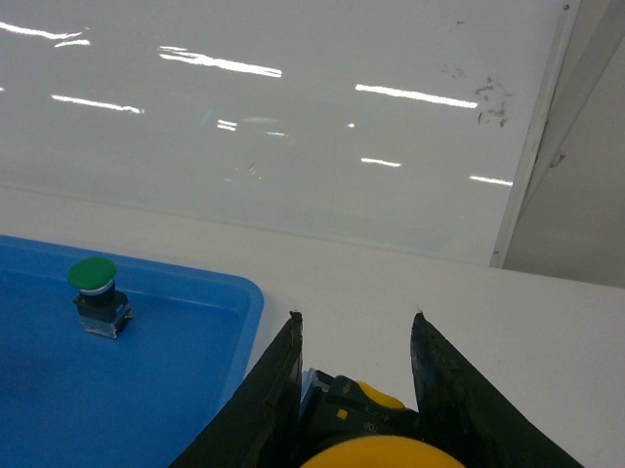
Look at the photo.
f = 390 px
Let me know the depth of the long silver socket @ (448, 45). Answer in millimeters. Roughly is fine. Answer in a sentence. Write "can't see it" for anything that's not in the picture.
can't see it
What's the distance to the point at (316, 356) from the camera position in millimeters? Roughly is fine. Tell me briefly.
Somewhere near 398 millimetres.
Estimate the real-world distance between the shallow blue plastic tray @ (249, 293) and the point at (354, 194). Answer in millimeters. Roughly is fine. Tell me briefly. Write "can't see it" for anything that's not in the picture.
Around 221 millimetres.
What's the distance from my viewpoint to the point at (39, 227) in millimeters? Roughly is fine. Tell me briefly.
492 millimetres from the camera.
Find a white counter. Give the pixel, then the depth in millimeters. Write "can't see it" for anything that's not in the picture.
(439, 293), 497 millimetres
